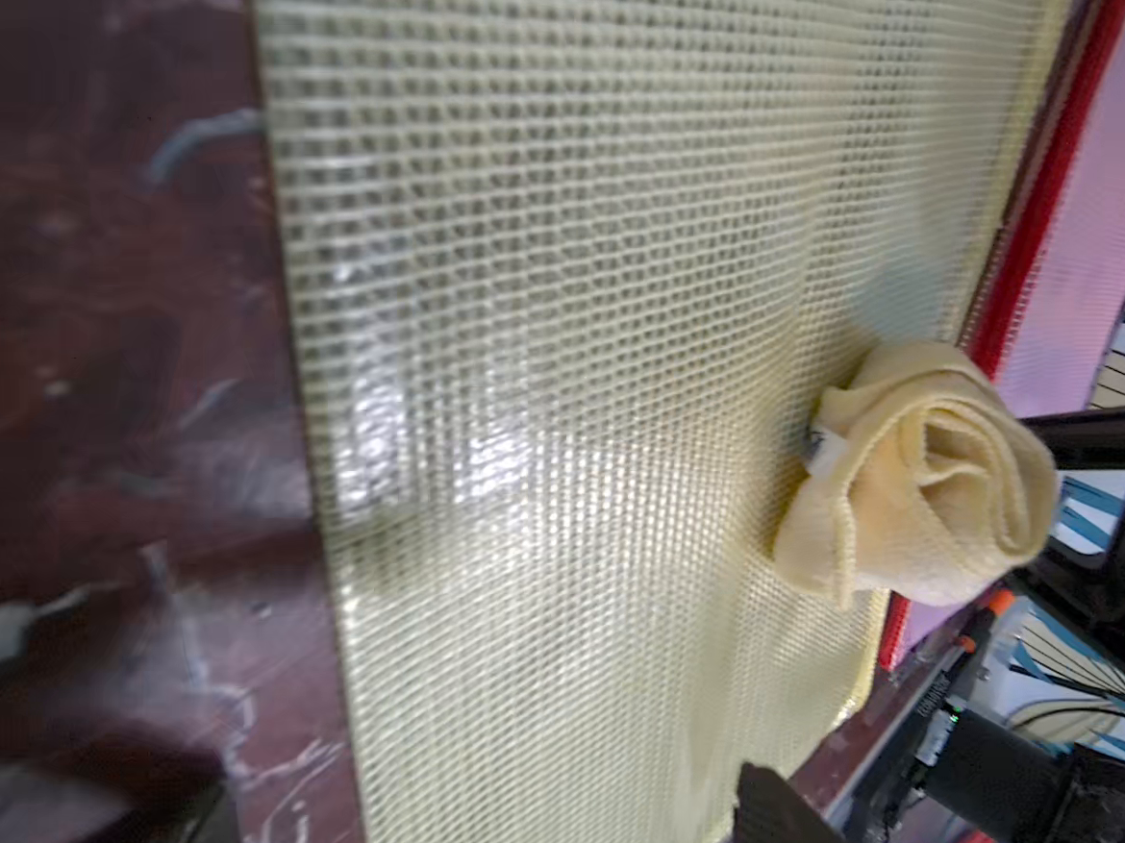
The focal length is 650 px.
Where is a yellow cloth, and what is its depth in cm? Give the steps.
Location: (928, 494)
Opposite edges: (895, 591), (967, 359)
Apparent span = √((967 − 895)² + (591 − 359)²) = 243 px
Actual span ≈ 6.1 cm
Depth = focal length × actual span / apparent span = 650 × 6.1 / 243 = 16.3 cm
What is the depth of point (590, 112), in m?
0.098
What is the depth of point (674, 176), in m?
0.114
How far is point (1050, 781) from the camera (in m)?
0.397
